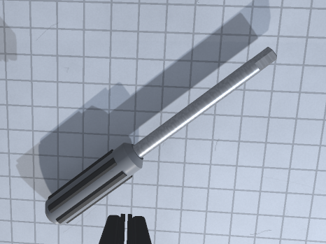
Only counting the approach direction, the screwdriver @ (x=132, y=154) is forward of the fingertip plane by 3 centimeters.
